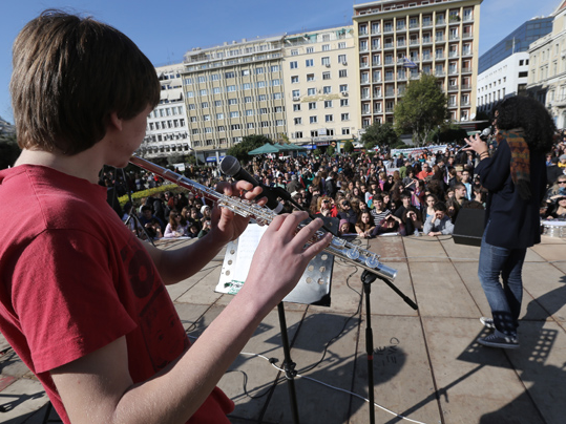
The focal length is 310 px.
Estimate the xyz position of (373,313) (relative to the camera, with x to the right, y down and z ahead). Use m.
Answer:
(1.20, 1.33, 4.00)

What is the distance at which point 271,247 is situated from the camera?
3.14 ft

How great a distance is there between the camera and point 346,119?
55.5 metres

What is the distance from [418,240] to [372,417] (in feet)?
15.8

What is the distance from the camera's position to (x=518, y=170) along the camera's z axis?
2603 millimetres

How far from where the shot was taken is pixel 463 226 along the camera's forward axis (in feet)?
18.9

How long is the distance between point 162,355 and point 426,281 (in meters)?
4.49

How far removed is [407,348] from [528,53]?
87702mm

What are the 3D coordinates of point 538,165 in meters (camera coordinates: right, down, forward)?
(2.33, -0.43, 2.70)

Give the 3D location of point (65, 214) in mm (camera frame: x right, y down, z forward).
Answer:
(-499, 6, 733)

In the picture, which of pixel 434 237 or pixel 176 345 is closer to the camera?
pixel 176 345

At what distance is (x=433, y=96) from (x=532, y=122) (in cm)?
4549

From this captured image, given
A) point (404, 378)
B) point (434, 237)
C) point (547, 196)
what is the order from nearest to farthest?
point (404, 378) < point (434, 237) < point (547, 196)

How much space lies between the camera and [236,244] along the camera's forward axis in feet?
9.85

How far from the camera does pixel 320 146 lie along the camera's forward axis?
5574 cm

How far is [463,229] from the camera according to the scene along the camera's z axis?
18.8ft

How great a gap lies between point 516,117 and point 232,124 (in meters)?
61.8

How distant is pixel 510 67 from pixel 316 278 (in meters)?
91.0

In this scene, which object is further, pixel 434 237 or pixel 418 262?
pixel 434 237

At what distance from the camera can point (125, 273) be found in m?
0.91

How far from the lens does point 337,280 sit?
502 centimetres

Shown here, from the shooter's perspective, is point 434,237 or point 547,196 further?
point 547,196

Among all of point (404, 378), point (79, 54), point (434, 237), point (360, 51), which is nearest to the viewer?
point (79, 54)
